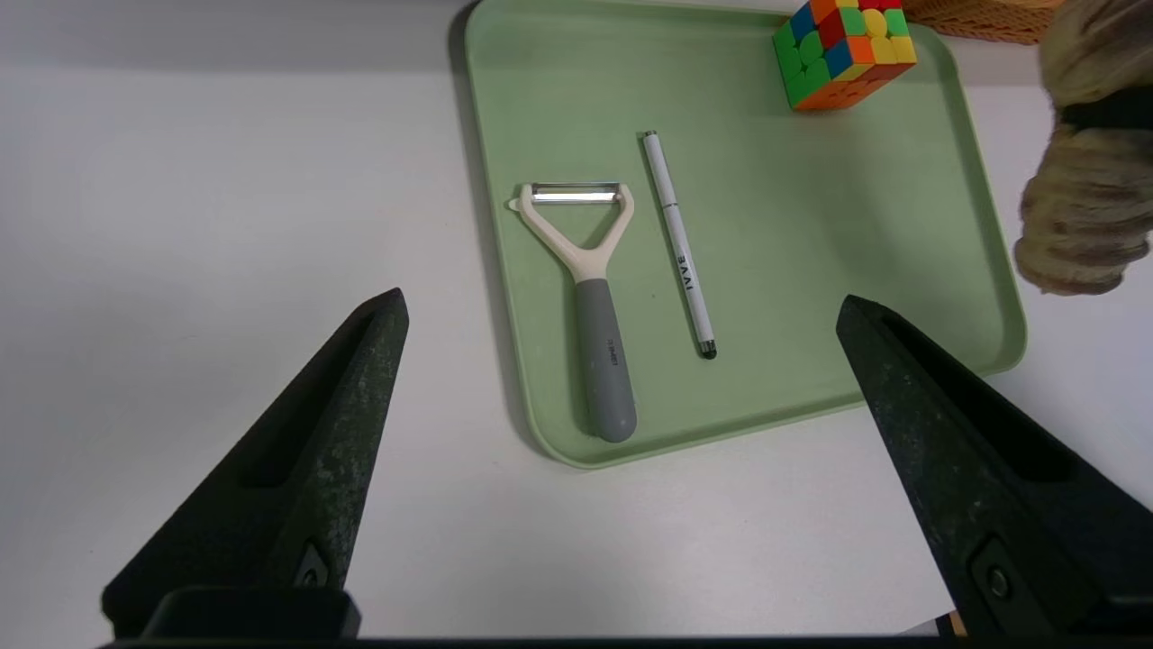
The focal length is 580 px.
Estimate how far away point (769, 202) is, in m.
0.37
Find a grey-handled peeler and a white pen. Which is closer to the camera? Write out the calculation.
Grey-handled peeler: pixel (585, 287), depth ≈ 30.7 cm
White pen: pixel (678, 242), depth ≈ 33.9 cm
Compare the depths: 30.7 < 33.9
Closer: grey-handled peeler
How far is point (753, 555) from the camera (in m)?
0.33
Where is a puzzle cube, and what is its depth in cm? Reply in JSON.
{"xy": [841, 49], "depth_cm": 34.9}
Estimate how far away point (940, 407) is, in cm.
8.9
